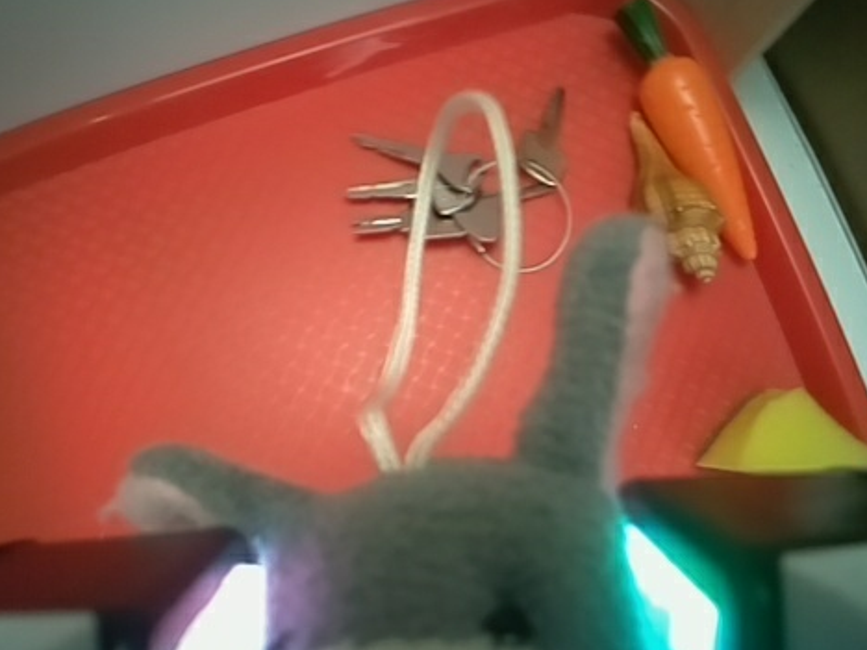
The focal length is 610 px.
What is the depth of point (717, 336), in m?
0.272
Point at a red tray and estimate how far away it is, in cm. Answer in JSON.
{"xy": [136, 271], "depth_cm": 26.2}
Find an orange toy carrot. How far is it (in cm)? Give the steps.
Pixel: (678, 97)
Endpoints: (624, 6), (753, 231)
Apparent size = sqrt((753 - 624)^2 + (231 - 6)^2) = 259 px
Real size: about 11.6 cm
Distance = focal length * real size / apparent size = 610 * 11.6 / 259 = 27.3 cm
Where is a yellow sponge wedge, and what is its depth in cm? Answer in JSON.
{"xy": [782, 434], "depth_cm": 23.6}
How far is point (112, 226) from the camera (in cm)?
26.4
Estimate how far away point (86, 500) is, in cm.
24.9
